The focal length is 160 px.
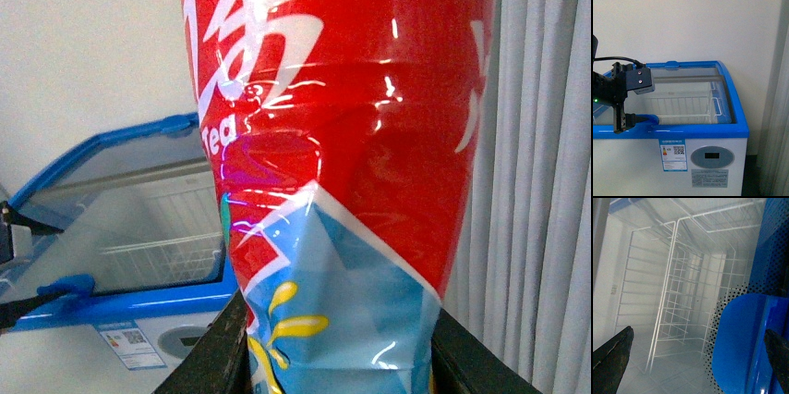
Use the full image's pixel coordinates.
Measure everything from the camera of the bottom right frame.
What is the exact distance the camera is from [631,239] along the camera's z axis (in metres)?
0.535

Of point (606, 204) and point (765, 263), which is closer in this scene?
point (765, 263)

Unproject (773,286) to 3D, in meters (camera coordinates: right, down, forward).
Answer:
(0.062, -0.007, 0.126)

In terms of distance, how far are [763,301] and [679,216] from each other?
32.9 centimetres

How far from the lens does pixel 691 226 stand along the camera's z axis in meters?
0.399

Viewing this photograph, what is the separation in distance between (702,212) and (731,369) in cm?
31.0

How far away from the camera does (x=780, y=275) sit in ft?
0.409

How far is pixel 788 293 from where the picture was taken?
0.376 feet

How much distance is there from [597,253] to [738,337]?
237mm

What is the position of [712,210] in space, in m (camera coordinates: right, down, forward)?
(0.040, -0.163, 0.314)

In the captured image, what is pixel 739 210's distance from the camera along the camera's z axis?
0.948 ft

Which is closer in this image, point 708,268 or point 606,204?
point 606,204

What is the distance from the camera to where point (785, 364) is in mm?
82

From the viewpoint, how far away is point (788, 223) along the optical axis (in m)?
0.129

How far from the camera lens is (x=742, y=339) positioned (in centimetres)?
11.2

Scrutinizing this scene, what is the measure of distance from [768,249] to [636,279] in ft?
1.665

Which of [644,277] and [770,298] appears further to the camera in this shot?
[644,277]
